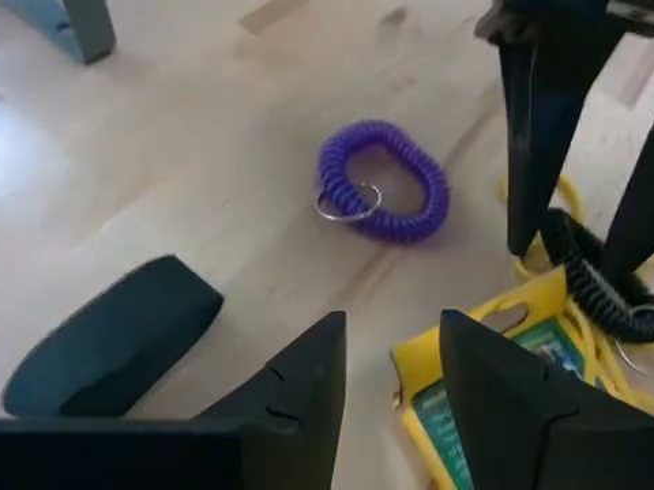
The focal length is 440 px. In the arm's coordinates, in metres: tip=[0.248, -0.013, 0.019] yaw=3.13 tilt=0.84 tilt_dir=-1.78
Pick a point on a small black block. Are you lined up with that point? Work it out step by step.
Small black block: pixel (90, 369)
Spot straight below the gripper: (364, 359)
Error right in the image ~ -0.071 m
Error up in the image ~ -0.012 m
Image right, in the arm's axes = (cos(yaw), sin(yaw)) = (cos(3.13), sin(3.13)) = (-1.000, 0.012)
Image up, in the arm's axes = (-sin(yaw), cos(yaw)) = (-0.012, -1.000)
Move = error right * image right + error up * image up = -0.071 * (-1.000, 0.012) + (-0.012) * (-0.012, -1.000) = (0.071, 0.011) m
Target = tip + move = (0.248, -0.013) + (0.071, 0.011) = (0.319, -0.002) m
Distance to move = sqrt(0.071**2 + 0.011**2) = 0.072 m
Lined up (within 0.02 m)? 0.072 >= 0.02, so no
